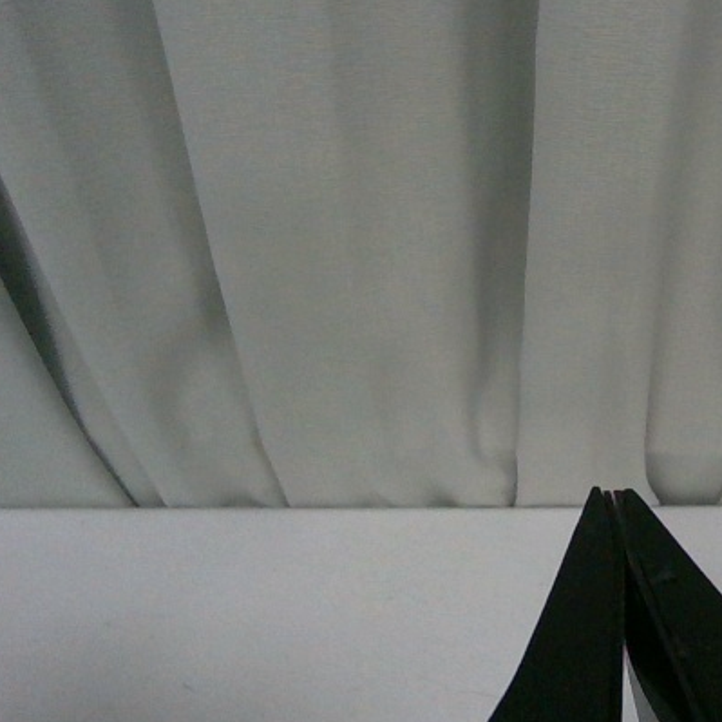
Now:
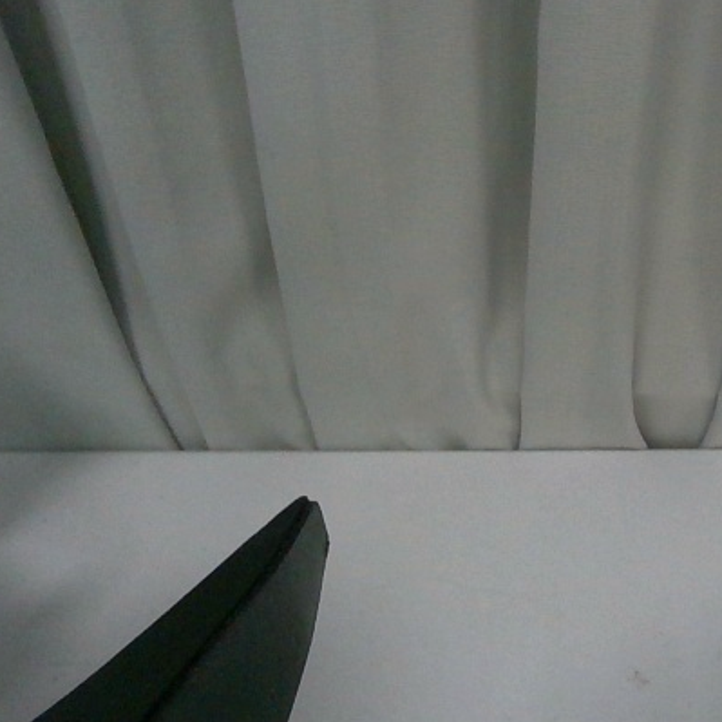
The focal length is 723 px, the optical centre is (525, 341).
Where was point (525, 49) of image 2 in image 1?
[520, 63]
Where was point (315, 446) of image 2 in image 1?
[286, 503]
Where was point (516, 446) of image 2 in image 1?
[512, 503]
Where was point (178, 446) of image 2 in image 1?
[132, 503]
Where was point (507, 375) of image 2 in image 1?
[501, 431]
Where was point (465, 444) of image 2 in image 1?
[455, 501]
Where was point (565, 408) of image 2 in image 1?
[567, 465]
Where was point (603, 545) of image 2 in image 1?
hidden
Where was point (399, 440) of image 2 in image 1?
[379, 497]
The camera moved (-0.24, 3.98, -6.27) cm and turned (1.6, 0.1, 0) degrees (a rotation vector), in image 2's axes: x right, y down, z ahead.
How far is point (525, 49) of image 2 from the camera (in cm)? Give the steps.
In image 1: (520, 63)
Lens distortion: small
With the camera's turn undone = (520, 63) rotated by (-1.6, -0.1, 0) degrees = (519, 86)
Parallax in y = 86 - 49 = 37 px
Pixels from centre = 86 - 341 = -255 px
Depth = (focal length * move down - pixels from centre * move ahead) / parallax = (723 * 3.98 - (-255) * (-6.27)) / 37 = (2877.54 - 1598.85) / 37 = 1278.69 / 37 = 34.6 cm
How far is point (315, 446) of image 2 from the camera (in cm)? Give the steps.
In image 1: (286, 503)
Lens distortion: small
With the camera's turn undone = (286, 503) rotated by (-1.6, -0.1, 0) degrees = (283, 524)
Parallax in y = 524 - 446 = 78 px
Pixels from centre = 524 - 341 = 183 px
Depth = (focal length * move down - pixels from centre * move ahead) / parallax = (723 * 3.98 - 183 * (-6.27)) / 78 = (2877.54 - (-1147.41)) / 78 = 4024.95 / 78 = 51.6 cm
